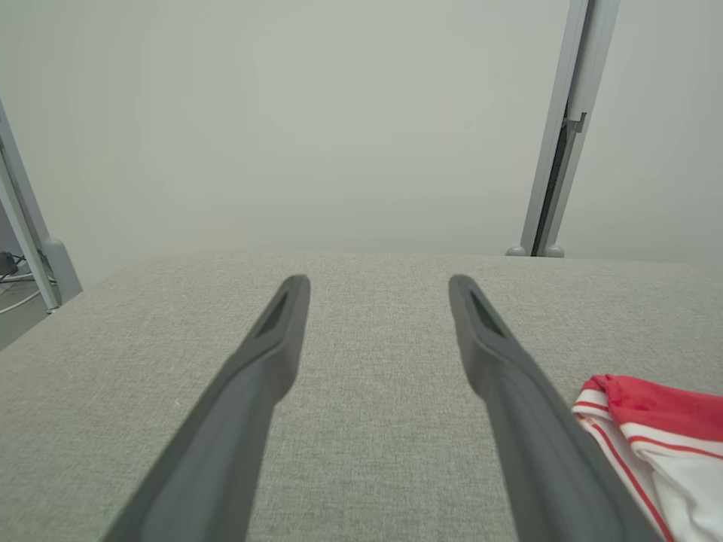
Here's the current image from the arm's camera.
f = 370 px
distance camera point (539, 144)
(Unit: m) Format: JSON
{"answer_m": 0.637}
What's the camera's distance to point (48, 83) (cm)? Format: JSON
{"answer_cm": 66.6}
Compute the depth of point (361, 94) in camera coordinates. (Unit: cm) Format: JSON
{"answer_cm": 62.8}
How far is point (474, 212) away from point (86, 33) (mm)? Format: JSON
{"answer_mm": 750}
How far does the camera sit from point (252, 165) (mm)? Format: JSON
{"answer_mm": 709}
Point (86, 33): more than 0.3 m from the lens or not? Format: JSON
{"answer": true}
